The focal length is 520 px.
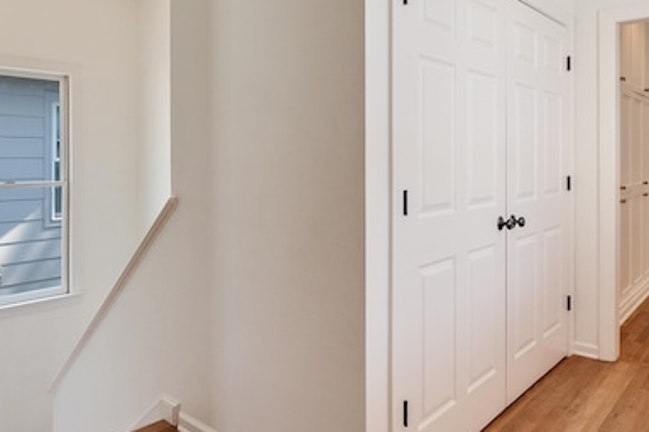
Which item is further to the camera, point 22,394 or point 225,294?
point 22,394

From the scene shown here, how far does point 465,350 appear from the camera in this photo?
2.21 m

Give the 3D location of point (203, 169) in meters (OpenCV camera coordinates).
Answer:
(-0.52, -0.21, 2.27)

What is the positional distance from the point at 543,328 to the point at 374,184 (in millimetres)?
1745

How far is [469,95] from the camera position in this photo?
2133 mm

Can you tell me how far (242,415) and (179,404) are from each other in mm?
447

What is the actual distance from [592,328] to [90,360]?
9.60ft

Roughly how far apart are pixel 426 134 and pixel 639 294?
345 cm

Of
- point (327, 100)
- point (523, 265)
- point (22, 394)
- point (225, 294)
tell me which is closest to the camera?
point (327, 100)

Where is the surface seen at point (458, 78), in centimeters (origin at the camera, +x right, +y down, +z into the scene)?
(55, -56, 206)

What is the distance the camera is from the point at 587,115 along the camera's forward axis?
121 inches

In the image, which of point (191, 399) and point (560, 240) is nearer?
point (191, 399)

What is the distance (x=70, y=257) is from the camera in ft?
14.6

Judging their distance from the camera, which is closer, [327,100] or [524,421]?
[327,100]

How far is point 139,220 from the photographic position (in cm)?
484

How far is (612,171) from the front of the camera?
3037mm

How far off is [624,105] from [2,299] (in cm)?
491

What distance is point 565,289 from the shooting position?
10.3 ft

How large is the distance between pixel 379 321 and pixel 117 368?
1.71 meters

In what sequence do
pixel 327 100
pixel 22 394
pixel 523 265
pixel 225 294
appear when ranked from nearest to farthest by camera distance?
pixel 327 100 → pixel 225 294 → pixel 523 265 → pixel 22 394

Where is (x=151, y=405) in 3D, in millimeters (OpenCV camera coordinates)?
(-823, 895, 2625)

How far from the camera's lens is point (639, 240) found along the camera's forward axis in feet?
14.4

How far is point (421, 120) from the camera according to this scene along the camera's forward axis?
1874mm
